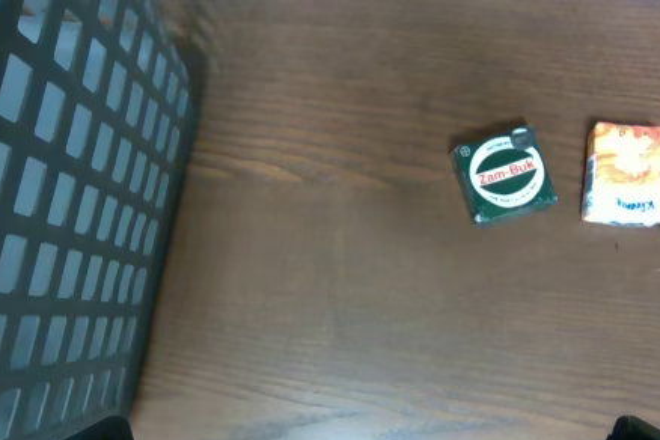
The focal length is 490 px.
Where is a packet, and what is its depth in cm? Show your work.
Location: (624, 196)
Opposite edges: (622, 225), (631, 126)
Apparent size = √((631 - 622)² + (225 - 126)²) = 99 px
True size ≈ 7.6 cm
Distance from the camera = focal length × true size / apparent size = 490 × 7.6 / 99 = 37.6 cm
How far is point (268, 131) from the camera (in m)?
0.417
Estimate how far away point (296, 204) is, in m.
0.407
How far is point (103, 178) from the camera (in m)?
0.283
